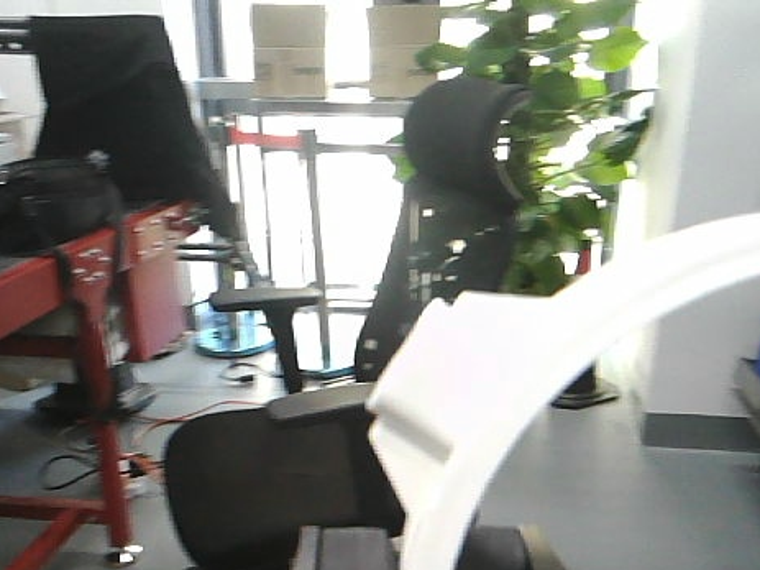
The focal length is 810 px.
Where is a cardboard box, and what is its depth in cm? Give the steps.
Position in the image: (289, 73)
Endpoints: (255, 73), (324, 73)
Size in pixels = 324 - 255 = 69 px
Actual size ≈ 22.2 cm
Depth = focal length × actual size / size in pixels = 810 × 22.2 / 69 = 260.6 cm
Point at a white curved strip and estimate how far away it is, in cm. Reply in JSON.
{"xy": [453, 401], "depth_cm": 9.4}
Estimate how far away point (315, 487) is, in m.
1.444
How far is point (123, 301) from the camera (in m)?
1.828
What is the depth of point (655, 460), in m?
2.314
